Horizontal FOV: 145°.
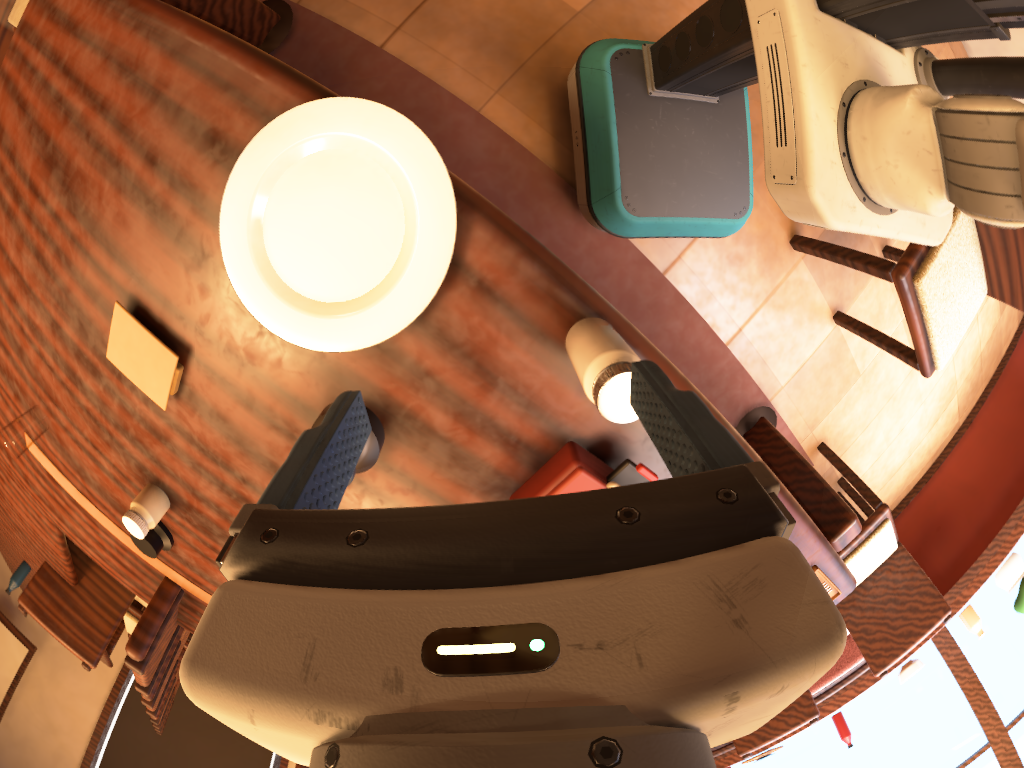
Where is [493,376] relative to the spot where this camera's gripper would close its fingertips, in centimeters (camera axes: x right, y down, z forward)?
(-1.4, -1.3, 27.3)

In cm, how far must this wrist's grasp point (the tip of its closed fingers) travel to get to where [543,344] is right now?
26.7

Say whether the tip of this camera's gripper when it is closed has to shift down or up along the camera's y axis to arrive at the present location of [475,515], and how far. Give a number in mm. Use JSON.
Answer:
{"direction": "down", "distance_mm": 19}

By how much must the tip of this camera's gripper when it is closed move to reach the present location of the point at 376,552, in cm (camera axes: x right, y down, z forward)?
(-1.8, 2.5, -9.8)

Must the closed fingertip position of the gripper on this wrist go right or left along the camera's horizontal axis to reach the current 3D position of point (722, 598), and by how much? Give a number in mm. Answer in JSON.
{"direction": "right", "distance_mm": 37}

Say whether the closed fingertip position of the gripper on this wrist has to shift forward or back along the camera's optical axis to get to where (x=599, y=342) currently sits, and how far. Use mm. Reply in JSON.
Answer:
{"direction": "forward", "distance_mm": 182}

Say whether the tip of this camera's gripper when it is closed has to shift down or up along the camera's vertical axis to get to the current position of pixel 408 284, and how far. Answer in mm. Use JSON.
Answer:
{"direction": "up", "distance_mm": 101}

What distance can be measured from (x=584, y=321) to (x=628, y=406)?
12.3cm

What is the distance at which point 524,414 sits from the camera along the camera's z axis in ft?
1.508

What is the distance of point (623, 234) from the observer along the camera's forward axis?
0.896 m

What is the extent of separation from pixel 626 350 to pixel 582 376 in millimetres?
43

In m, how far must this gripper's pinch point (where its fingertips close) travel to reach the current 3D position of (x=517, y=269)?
0.253

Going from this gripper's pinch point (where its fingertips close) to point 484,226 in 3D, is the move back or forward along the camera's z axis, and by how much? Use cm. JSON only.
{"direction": "forward", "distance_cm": 20.5}

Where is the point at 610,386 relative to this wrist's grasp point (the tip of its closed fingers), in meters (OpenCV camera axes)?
(0.081, -0.003, 0.138)

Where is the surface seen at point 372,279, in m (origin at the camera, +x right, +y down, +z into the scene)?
(-0.139, -0.104, 0.379)

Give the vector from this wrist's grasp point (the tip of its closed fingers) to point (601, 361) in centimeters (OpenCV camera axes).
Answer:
(7.9, -2.4, 15.9)

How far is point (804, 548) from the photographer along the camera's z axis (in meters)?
0.639

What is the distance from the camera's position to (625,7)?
77.5 cm

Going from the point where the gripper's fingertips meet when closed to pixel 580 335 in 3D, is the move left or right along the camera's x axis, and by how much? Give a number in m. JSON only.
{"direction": "right", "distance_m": 0.072}
